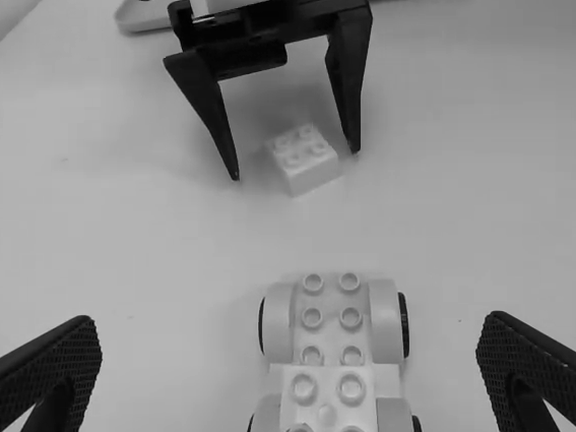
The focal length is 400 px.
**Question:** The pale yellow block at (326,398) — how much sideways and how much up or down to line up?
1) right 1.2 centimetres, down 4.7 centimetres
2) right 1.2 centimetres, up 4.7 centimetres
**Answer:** 1) right 1.2 centimetres, down 4.7 centimetres

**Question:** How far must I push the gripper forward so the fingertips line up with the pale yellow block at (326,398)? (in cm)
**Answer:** 1.7 centimetres.

